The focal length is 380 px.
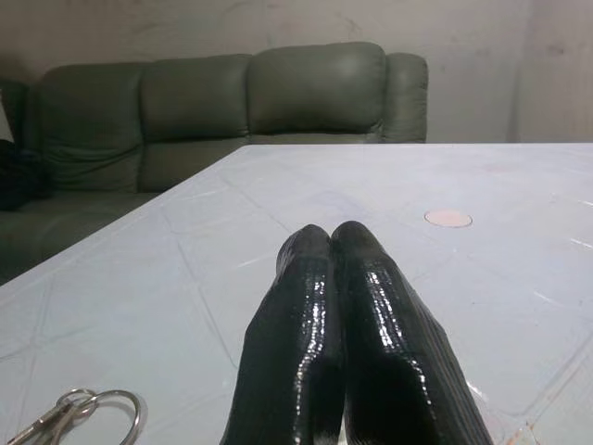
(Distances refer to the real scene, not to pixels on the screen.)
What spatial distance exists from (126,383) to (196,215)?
0.259m

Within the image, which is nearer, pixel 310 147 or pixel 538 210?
pixel 538 210

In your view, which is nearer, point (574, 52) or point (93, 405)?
point (93, 405)

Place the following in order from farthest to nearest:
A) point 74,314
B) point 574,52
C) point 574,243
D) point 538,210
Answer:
1. point 574,52
2. point 538,210
3. point 574,243
4. point 74,314

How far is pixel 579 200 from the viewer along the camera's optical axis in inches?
16.86

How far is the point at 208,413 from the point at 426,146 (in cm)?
68.9

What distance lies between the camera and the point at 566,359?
206mm

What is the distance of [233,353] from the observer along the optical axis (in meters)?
0.230

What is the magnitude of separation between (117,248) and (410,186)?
14.55 inches

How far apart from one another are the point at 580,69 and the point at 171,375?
4.308 ft

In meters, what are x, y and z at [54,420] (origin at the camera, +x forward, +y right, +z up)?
(0.189, -0.120, -0.102)

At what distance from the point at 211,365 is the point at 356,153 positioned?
0.590 m

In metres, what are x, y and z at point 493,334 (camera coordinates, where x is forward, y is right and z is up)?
(0.230, 0.122, -0.072)

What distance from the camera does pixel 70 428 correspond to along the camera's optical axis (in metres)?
0.186

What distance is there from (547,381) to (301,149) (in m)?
0.638

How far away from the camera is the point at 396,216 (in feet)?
1.368

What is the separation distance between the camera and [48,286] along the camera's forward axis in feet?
1.025

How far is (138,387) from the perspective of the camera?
20.8cm

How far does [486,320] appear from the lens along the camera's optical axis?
9.56 inches

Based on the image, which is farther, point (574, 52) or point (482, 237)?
point (574, 52)

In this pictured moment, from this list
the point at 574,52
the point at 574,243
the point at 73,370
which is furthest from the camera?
the point at 574,52

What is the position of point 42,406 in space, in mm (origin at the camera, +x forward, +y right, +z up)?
(200, -133, -100)

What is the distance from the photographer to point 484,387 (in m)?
0.194
